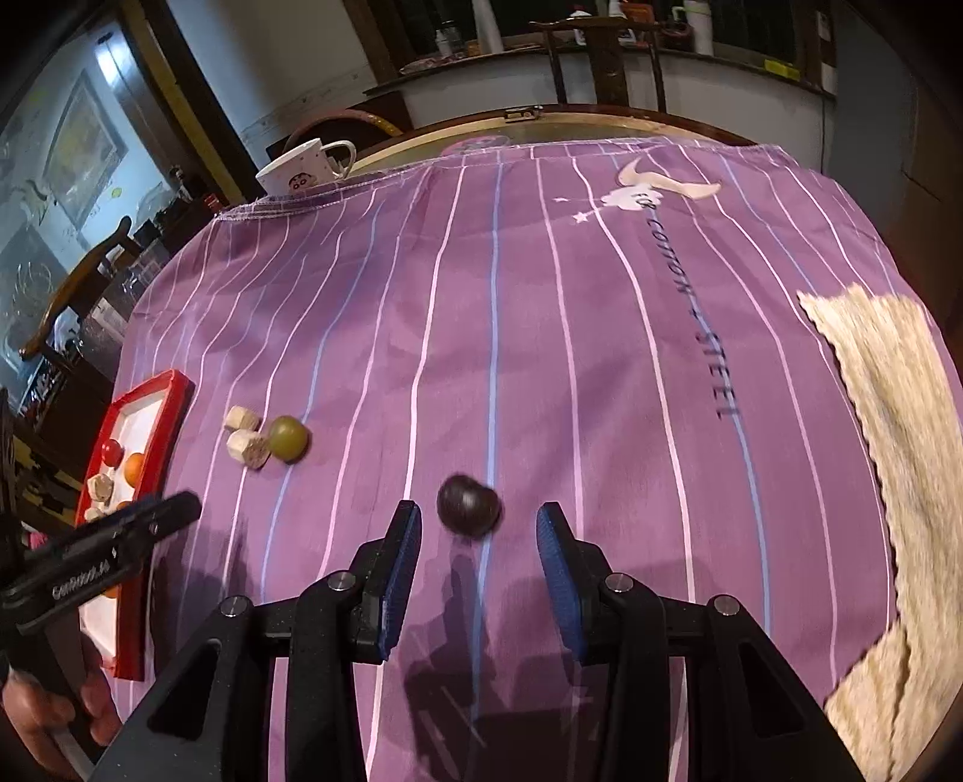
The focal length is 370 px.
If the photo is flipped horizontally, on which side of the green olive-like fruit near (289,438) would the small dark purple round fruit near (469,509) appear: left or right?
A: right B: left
B
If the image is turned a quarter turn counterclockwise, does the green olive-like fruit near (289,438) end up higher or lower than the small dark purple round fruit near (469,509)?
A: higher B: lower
B
